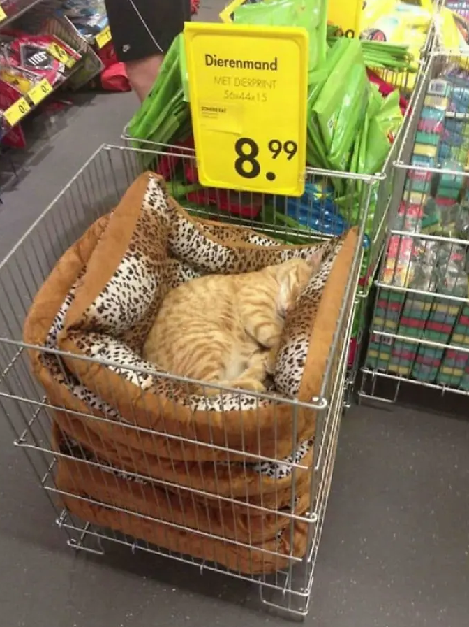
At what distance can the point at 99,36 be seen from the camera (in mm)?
2859

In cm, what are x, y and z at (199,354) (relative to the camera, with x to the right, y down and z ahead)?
(-7, 8, 115)

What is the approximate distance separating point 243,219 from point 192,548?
2.44 feet

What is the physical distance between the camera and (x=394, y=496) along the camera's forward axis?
141cm

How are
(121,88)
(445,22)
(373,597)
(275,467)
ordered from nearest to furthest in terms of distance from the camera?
(275,467) → (373,597) → (445,22) → (121,88)

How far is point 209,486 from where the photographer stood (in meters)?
0.98

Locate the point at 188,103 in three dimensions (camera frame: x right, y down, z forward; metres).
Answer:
(-0.10, -0.45, 1.24)

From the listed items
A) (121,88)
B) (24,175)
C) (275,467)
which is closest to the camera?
(275,467)

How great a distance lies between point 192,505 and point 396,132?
0.96m

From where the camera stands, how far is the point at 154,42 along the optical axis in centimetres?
196

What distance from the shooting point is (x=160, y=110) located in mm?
1293

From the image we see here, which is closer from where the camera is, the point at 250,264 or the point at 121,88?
the point at 250,264

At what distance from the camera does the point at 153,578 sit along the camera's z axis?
1.28 metres

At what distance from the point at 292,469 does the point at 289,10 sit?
996mm

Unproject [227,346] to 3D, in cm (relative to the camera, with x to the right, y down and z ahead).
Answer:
(-1, 7, 119)

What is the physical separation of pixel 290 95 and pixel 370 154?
0.91ft

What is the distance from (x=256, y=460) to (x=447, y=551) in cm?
65

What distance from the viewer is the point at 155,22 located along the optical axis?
1.95 metres

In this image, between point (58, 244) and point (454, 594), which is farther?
point (58, 244)

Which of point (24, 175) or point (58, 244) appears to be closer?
point (58, 244)

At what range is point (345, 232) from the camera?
1.20 meters

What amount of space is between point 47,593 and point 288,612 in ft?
1.73

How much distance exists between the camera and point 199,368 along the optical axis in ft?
3.69
